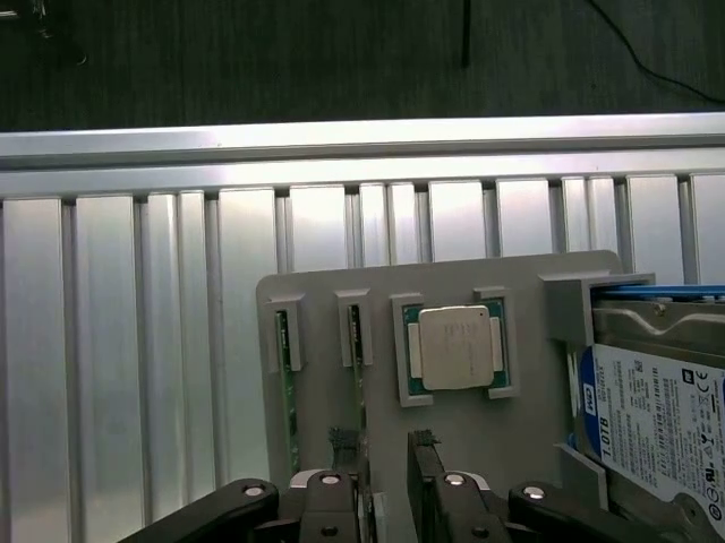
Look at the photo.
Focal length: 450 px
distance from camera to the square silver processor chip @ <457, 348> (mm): 234
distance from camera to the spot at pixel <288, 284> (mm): 246
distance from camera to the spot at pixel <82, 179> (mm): 248
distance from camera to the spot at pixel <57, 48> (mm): 1026
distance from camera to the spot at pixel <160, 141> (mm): 251
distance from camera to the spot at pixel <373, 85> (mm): 1120
